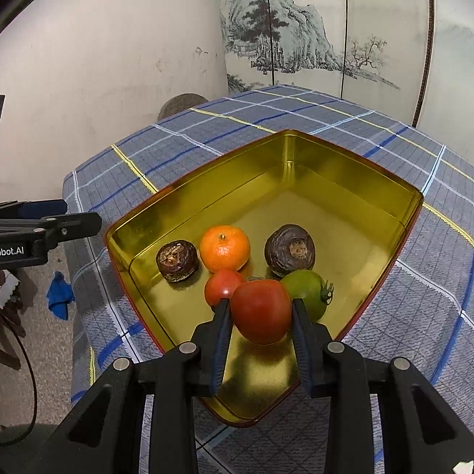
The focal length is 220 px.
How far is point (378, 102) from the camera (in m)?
0.72
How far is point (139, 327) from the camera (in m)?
0.15
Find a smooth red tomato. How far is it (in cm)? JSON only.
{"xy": [261, 315], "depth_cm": 9.9}
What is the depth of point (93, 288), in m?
0.17
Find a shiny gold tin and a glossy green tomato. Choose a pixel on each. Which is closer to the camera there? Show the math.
Shiny gold tin: pixel (371, 182), depth ≈ 20.8 cm
Glossy green tomato: pixel (307, 292), depth ≈ 13.4 cm
Compare the depths: 13.4 < 20.8
Closer: glossy green tomato
